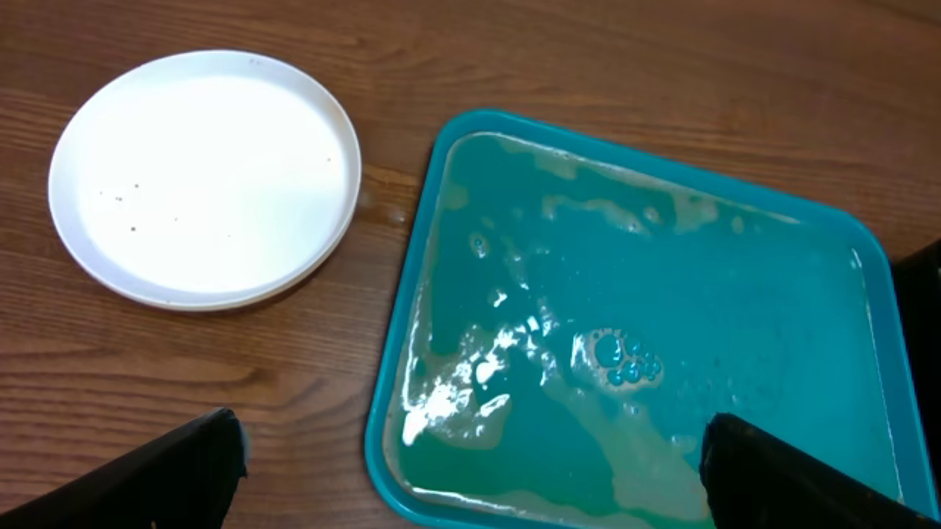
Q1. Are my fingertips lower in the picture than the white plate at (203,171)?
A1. yes

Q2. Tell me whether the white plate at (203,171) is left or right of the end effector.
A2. left

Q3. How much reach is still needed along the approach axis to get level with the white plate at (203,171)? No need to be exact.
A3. 25 cm

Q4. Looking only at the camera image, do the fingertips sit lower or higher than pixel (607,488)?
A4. higher

